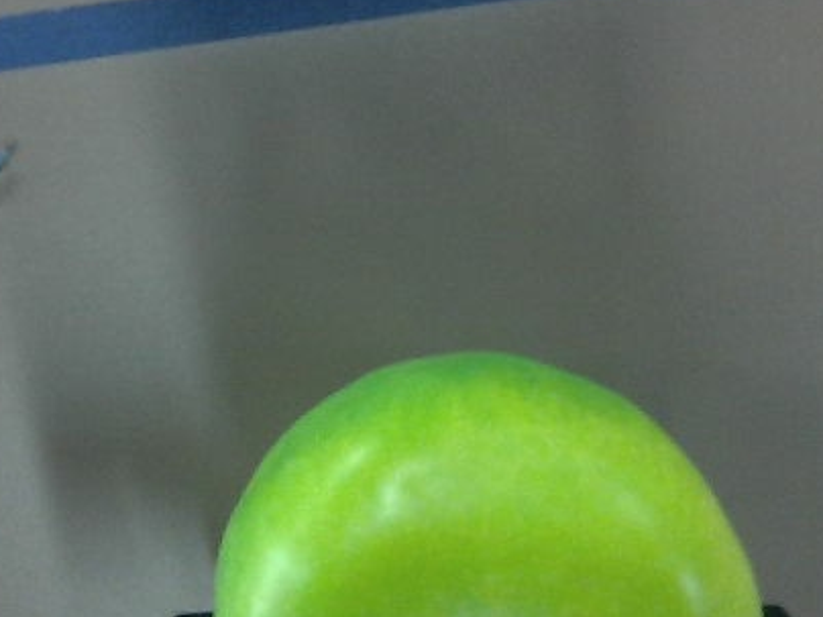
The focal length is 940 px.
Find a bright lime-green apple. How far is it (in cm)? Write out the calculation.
Location: (485, 585)
Edges: (218, 570), (750, 570)
Apparent size = 750 − 218 = 532 px
Real size ≈ 7.9 cm
Distance from the camera = focal length × real size ÷ apparent size = 940 × 7.9 ÷ 532 = 14.0 cm
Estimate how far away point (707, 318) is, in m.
0.189
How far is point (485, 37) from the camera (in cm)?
18.4
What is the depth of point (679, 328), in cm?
18.9
